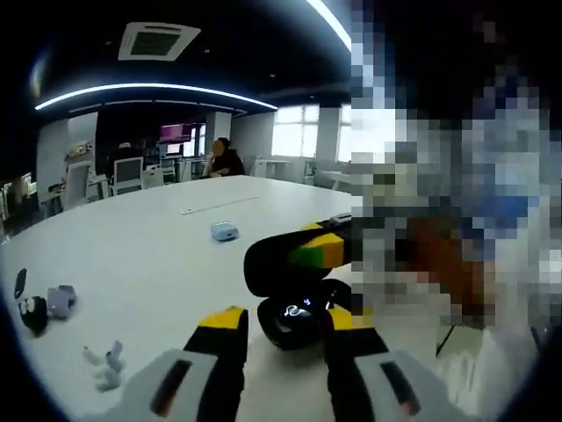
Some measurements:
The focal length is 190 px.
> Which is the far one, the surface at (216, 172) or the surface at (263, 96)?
Between the surface at (216, 172) and the surface at (263, 96), the greater distance from the camera belongs to the surface at (263, 96).
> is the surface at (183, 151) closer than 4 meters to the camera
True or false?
True
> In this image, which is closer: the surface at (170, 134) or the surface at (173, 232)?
Depth-wise, of the surface at (170, 134) and the surface at (173, 232), the nearer is the surface at (173, 232).
